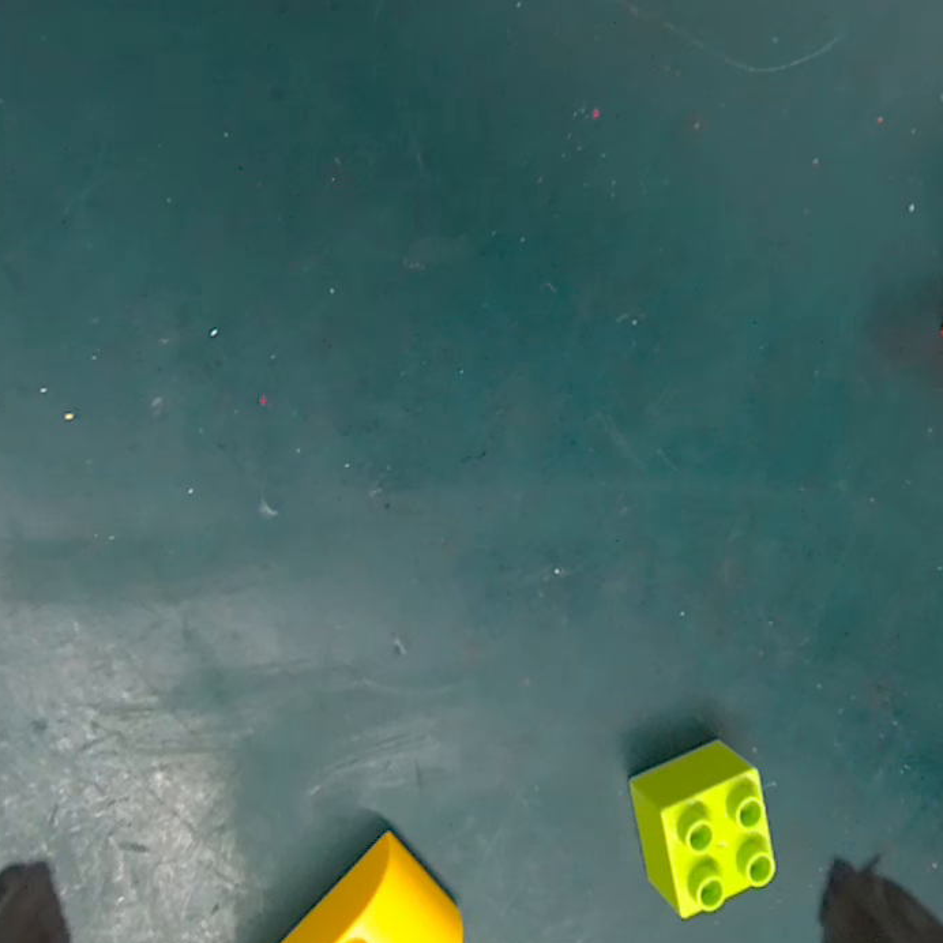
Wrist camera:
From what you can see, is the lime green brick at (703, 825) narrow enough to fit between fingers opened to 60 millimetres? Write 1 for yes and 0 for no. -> 1
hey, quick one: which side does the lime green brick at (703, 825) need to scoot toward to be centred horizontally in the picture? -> left
